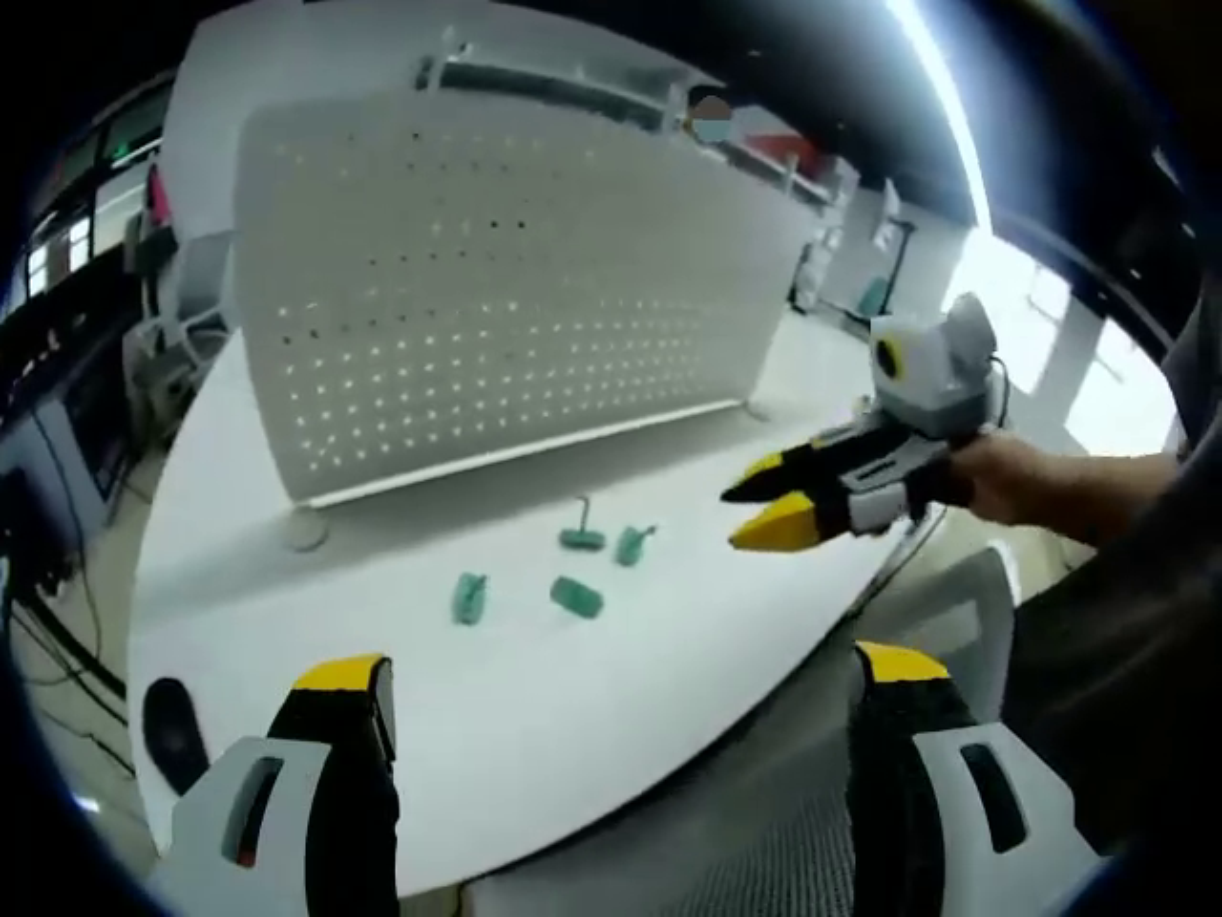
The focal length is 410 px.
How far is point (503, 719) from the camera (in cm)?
23.3
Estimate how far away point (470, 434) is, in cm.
40.9
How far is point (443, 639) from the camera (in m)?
0.271
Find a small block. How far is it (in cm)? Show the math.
Location: (575, 597)
Opposite edges: (552, 585), (600, 609)
Size in the image = sqrt((600 - 552)^2 + (609 - 585)^2) = 54 px
Actual size ≈ 4.5 cm
Depth = focal length * actual size / size in the image = 410 * 4.5 / 54 = 34.2 cm
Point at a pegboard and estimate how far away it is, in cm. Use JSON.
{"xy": [478, 276], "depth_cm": 30.9}
